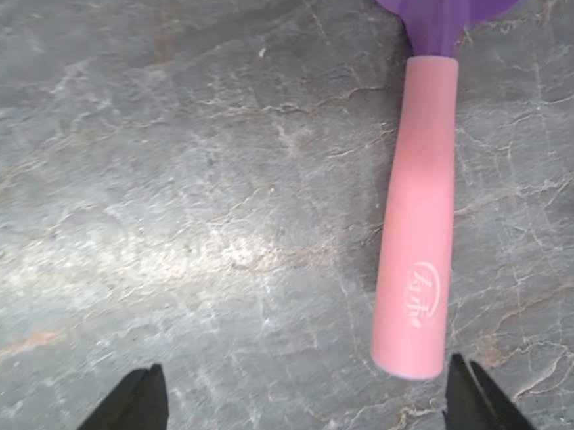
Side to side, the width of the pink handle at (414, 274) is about 22 millimetres.
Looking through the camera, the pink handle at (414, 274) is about 147 millimetres away.
